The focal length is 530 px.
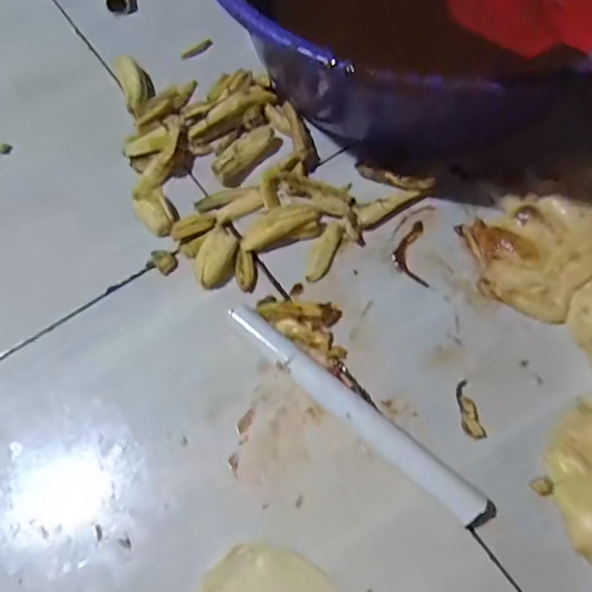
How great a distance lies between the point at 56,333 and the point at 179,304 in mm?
103

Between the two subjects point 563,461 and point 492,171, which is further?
point 492,171

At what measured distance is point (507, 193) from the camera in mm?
490

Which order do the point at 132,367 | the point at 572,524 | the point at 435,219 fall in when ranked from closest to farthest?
the point at 572,524 < the point at 132,367 < the point at 435,219

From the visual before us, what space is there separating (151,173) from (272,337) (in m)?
0.20

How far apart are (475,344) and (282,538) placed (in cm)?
21.6

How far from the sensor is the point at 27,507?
389mm

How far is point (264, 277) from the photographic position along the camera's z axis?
46.9cm

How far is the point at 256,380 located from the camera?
0.43 m

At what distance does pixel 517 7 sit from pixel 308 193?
0.734 feet

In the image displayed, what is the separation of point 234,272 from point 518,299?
0.798 ft

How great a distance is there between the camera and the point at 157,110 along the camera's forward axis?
52.7 cm

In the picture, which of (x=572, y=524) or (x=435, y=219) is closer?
(x=572, y=524)

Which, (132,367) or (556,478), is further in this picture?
(132,367)

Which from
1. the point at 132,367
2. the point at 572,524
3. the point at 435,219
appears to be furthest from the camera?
the point at 435,219

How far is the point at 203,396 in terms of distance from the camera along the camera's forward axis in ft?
1.39

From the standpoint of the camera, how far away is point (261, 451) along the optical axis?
40.3cm

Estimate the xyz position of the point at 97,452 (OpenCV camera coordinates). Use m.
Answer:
(-0.153, 0.120, 0.406)

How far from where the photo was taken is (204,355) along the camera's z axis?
437 millimetres

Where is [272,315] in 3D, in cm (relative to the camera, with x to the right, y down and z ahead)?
(-2.0, 1.6, 44.0)

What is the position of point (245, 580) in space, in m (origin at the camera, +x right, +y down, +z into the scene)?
(-0.035, 0.197, 0.365)

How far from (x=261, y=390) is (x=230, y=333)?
5.6cm

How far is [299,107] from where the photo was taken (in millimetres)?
506
